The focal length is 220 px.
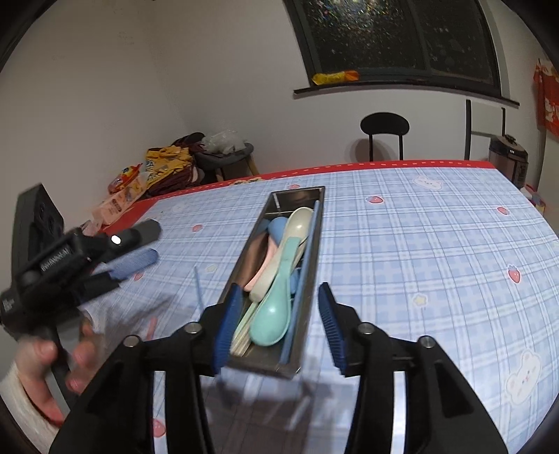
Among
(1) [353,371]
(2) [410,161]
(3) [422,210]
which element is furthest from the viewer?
(2) [410,161]

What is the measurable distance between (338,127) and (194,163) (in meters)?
0.801

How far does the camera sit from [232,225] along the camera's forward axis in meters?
0.404

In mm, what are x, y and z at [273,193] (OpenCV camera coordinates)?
(-8, -67, 370)

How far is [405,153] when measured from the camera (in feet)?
3.427

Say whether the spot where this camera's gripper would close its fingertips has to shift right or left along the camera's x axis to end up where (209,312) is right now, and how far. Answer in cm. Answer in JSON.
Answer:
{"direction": "left", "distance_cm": 3.3}

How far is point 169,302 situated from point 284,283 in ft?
0.601

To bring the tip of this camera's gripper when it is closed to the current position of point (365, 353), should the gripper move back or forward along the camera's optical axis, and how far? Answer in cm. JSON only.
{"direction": "back", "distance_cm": 6.4}

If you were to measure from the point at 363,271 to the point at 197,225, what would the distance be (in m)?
0.345

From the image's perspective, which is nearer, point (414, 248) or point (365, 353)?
point (365, 353)

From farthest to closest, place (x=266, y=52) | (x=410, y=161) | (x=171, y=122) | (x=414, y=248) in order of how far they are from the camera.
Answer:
(x=171, y=122) → (x=266, y=52) → (x=410, y=161) → (x=414, y=248)

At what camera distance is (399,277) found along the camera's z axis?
0.713 ft

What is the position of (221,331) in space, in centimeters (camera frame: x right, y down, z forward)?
(-2.3, 4.1, 8.0)

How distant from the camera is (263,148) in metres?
1.242

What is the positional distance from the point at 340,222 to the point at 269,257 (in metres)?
0.126

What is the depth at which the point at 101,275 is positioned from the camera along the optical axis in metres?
0.160

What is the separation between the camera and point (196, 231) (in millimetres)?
423

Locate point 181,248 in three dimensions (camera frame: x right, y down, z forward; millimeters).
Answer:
(-187, 31, 387)

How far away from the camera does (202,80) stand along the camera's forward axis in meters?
1.021

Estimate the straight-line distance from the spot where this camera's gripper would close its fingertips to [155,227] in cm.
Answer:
10.9

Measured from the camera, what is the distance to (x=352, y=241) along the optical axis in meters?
0.286

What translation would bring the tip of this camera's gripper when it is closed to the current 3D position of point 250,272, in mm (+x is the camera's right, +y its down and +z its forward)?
(-36, 14, 139)

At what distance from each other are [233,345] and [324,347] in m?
0.091

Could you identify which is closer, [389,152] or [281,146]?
[389,152]

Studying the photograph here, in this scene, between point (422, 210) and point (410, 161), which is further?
point (410, 161)

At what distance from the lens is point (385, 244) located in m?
0.264

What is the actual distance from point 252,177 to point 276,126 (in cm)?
73.8
